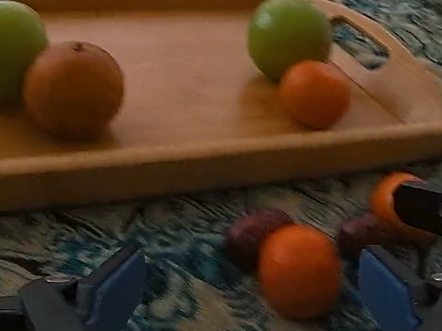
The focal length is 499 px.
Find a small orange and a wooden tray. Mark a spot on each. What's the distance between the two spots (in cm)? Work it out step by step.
Small orange: pixel (314, 93), depth ≈ 27.6 cm
Wooden tray: pixel (159, 166), depth ≈ 21.2 cm
Gap across the image ≈ 8.3 cm
Depth gap = 27.6 − 21.2 = 6.4 cm
Total distance = √(gap across the image² + depth gap²) = √(8.3² + 6.4²) = 10.5 cm
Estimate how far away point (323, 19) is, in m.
0.32
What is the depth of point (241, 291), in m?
0.18
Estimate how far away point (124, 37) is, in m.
0.36
